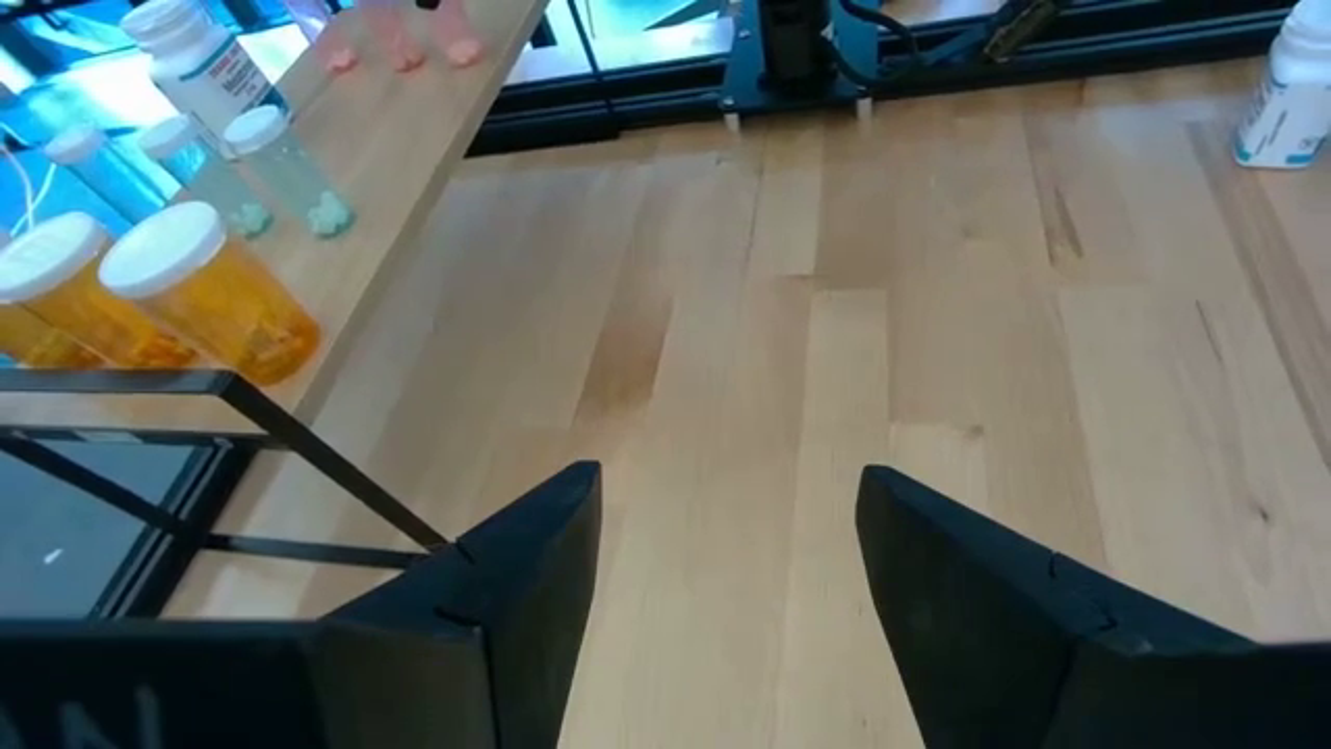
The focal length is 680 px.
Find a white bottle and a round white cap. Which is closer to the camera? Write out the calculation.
White bottle: pixel (204, 73), depth ~ 38.3 cm
Round white cap: pixel (256, 127), depth ~ 30.0 cm
Comparison: 30.0 < 38.3
Closer to the camera: round white cap
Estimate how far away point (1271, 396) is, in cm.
32.6
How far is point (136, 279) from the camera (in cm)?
23.7
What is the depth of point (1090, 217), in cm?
41.9
